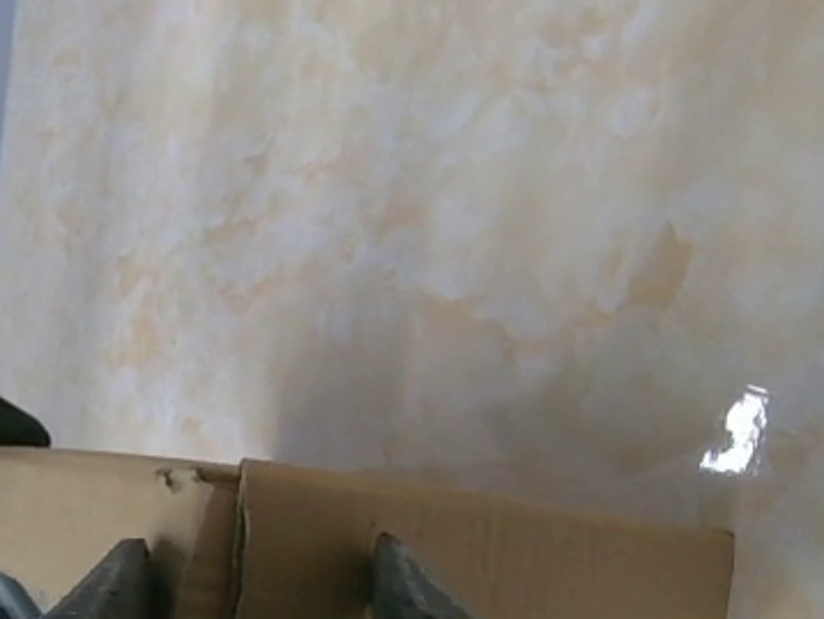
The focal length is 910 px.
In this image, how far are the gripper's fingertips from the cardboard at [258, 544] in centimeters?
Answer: 0.6 cm
